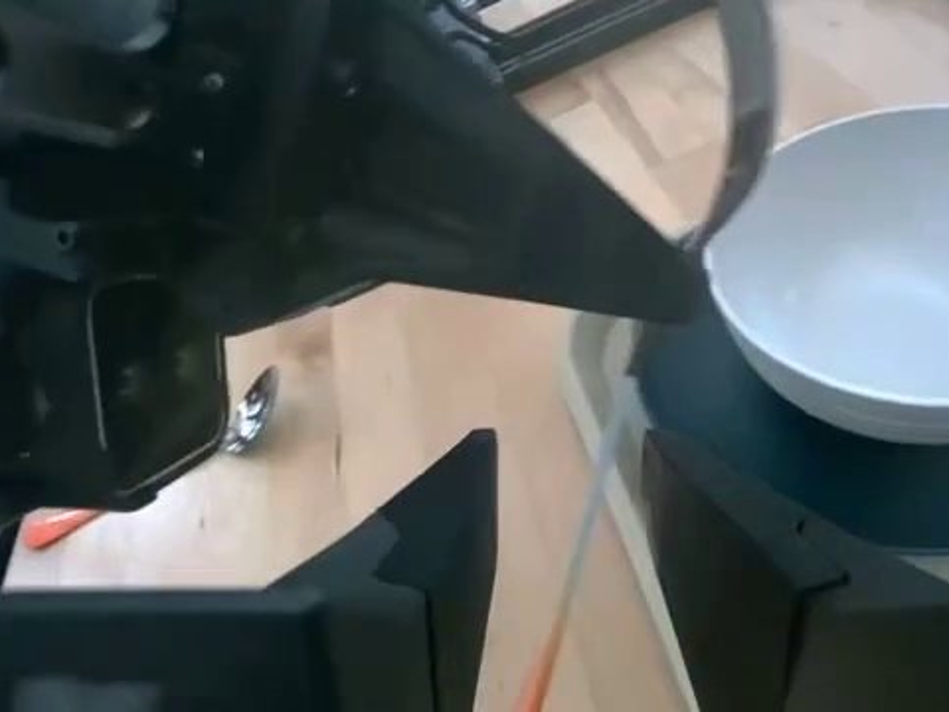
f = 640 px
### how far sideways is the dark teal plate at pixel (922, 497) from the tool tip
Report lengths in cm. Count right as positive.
13.6

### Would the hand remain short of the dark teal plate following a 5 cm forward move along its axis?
Yes

